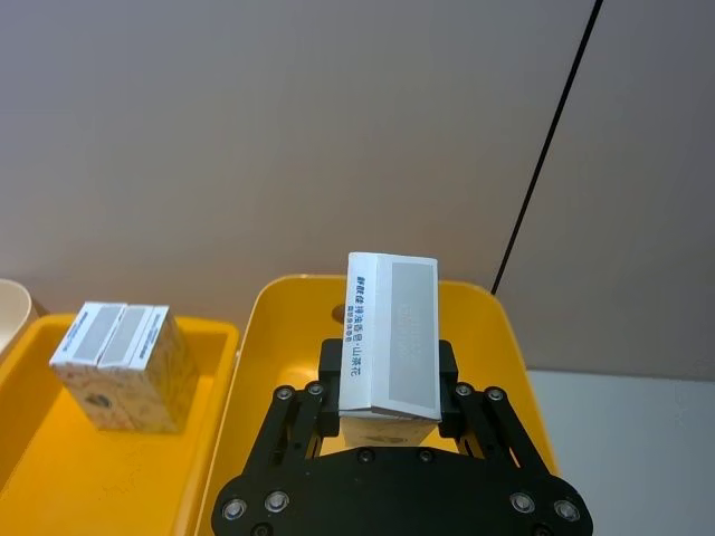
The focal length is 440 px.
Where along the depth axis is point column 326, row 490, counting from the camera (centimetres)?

11.3 cm

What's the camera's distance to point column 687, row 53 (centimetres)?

24.9 cm

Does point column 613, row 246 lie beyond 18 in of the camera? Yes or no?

No

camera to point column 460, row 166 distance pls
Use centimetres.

30.5 cm

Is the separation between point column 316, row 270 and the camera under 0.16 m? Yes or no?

No

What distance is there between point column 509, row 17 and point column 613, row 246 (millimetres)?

198 mm

